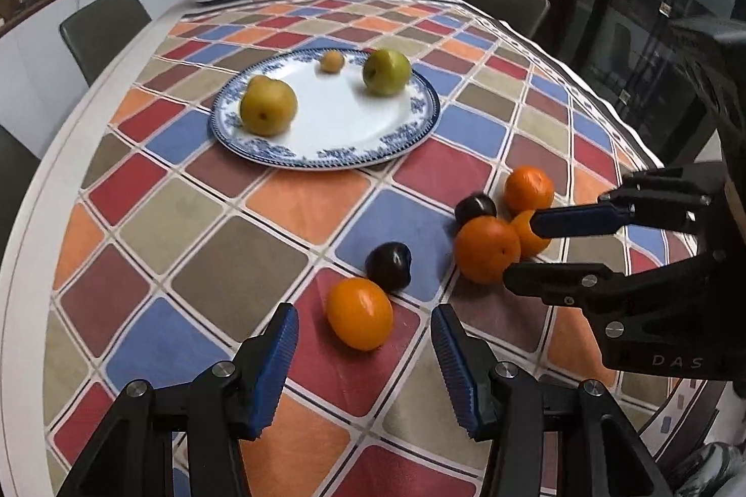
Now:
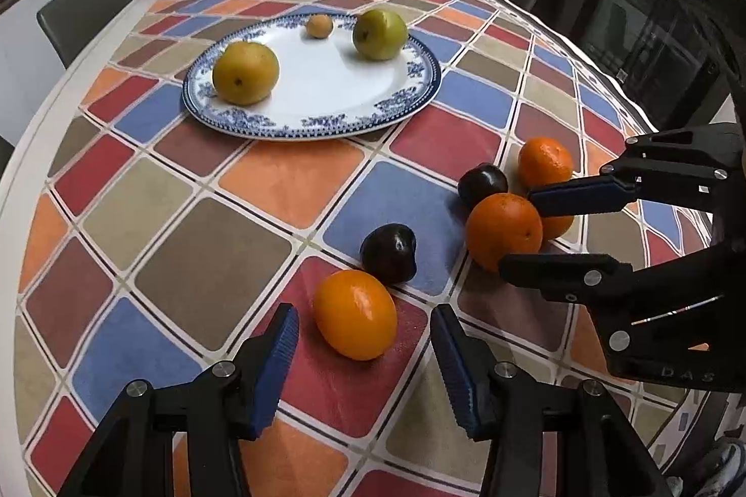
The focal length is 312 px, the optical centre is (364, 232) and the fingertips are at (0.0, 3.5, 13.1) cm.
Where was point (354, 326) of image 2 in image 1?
[359, 322]
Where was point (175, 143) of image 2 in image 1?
[204, 166]
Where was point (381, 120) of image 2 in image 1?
[386, 153]
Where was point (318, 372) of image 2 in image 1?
[327, 359]
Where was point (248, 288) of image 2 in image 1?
[272, 292]
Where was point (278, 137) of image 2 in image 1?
[298, 167]
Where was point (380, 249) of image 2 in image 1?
[381, 262]
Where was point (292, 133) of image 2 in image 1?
[309, 163]
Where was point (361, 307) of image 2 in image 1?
[365, 306]
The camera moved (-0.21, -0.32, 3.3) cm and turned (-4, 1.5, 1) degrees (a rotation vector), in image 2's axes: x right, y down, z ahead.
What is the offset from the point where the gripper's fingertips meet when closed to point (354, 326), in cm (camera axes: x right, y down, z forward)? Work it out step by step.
In image 1: (359, 322)
Lens distortion: small
Without the rotation = (359, 322) rotated by (4, -1.5, -1) degrees = (352, 299)
Disparity in y = 299 - 326 = -27 px
Pixels from centre = 299 - 232 = 67 px
Depth = (focal length * move down - pixels from centre * move ahead) / disparity = (312 * (-0.32) - 67 * 3.3) / (-27) = (-99.84 - 221.1) / (-27) = -320.94 / (-27) = 11.9 cm
Right of the camera = (x - centre x) * depth / focal length = (354 - 364) * 11.9 / 312 = -0.4 cm
Down from the camera = (y - centre y) * depth / focal length = (326 - 232) * 11.9 / 312 = 3.6 cm
Offset = (right, down, depth) - fingertips = (-0.4, 3.6, 11.9) - (0.0, 3.5, 13.1) = (-0.4, 0.1, -1.2) cm
Would closing now pinch that exact spot? yes
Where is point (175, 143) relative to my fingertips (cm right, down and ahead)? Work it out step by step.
In image 1: (204, 166)
Lens distortion: too large to triangulate
Estimated depth ~ 18.8 cm
Right of the camera ~ -13.7 cm
Down from the camera ~ -6.4 cm
Offset = (right, down, depth) - fingertips = (-13.7, -6.4, 18.8) - (0.0, 3.5, 13.1) = (-13.7, -9.9, 5.7) cm
Would closing now pinch that exact spot? no
